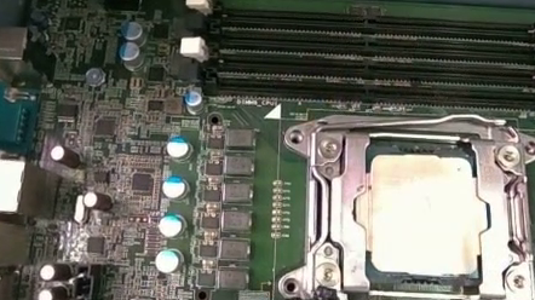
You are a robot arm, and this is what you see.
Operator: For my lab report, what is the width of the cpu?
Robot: In reality, the cpu is 0.049 meters wide.
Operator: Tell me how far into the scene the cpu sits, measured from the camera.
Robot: Measured from the camera, the cpu is 0.177 meters away.
